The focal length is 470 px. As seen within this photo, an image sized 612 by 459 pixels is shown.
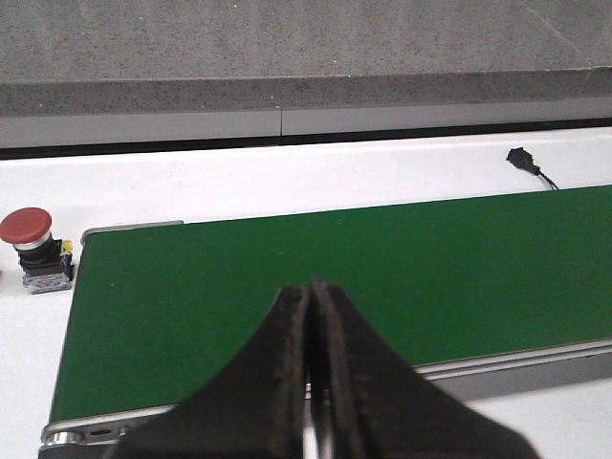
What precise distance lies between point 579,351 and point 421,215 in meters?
0.154

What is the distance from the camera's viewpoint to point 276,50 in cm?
55.6

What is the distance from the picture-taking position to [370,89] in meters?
0.541

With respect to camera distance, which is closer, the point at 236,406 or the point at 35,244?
the point at 236,406

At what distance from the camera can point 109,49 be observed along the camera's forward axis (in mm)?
533

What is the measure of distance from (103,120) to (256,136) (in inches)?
6.82

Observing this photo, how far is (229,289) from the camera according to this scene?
13.68 inches

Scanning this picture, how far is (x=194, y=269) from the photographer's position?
0.359 m

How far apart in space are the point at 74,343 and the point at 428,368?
0.234 metres

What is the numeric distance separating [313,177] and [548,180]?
0.907ft

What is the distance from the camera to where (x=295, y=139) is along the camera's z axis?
591mm

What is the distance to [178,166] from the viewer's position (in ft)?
1.786

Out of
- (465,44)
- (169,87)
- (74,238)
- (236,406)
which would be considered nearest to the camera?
(236,406)

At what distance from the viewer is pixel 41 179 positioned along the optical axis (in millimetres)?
517

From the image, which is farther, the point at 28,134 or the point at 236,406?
the point at 28,134

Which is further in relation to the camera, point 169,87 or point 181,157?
point 181,157

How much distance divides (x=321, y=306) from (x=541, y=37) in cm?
64.0

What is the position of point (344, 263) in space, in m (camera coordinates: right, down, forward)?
(0.030, 0.044, 0.370)

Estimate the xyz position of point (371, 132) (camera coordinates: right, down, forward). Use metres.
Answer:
(0.084, -0.098, 0.607)

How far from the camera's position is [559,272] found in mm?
372

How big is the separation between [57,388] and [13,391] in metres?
0.096

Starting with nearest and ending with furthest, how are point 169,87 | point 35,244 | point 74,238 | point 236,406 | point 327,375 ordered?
point 236,406 < point 327,375 < point 35,244 < point 74,238 < point 169,87

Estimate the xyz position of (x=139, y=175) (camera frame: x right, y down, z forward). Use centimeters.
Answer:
(-18.9, -3.7, 53.0)
